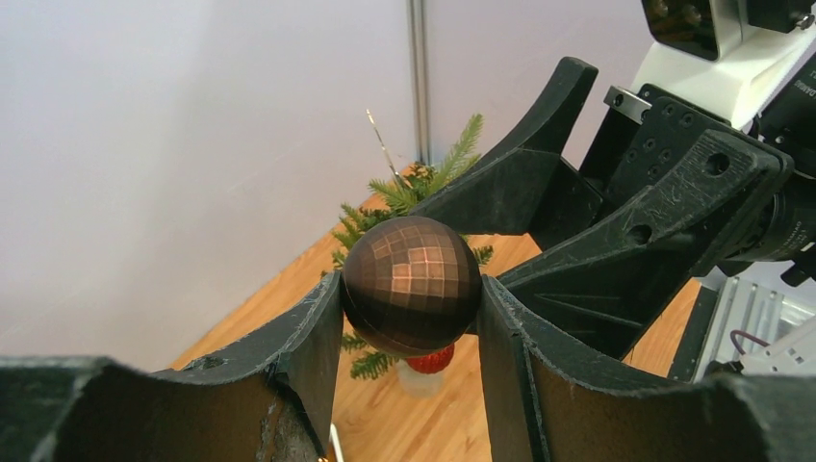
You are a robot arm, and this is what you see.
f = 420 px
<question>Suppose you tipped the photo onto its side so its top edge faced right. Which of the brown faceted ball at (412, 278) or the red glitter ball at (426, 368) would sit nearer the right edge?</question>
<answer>the brown faceted ball</answer>
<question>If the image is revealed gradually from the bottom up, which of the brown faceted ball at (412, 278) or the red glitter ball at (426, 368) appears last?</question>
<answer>the brown faceted ball</answer>
